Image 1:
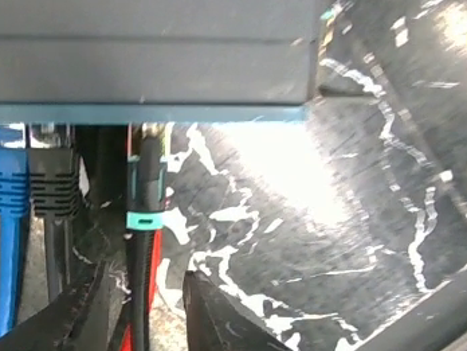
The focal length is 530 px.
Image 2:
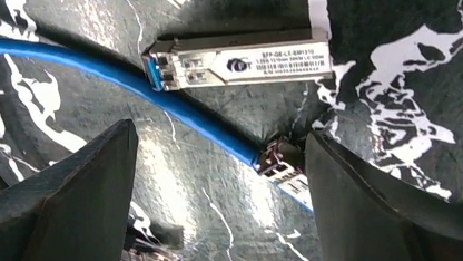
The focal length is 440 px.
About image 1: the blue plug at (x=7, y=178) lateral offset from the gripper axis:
Left: 1.7 inches
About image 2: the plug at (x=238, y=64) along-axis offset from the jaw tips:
0.3 inches
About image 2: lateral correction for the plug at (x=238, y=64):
Right: 0.3 inches
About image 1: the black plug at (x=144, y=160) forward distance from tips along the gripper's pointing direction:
0.8 inches
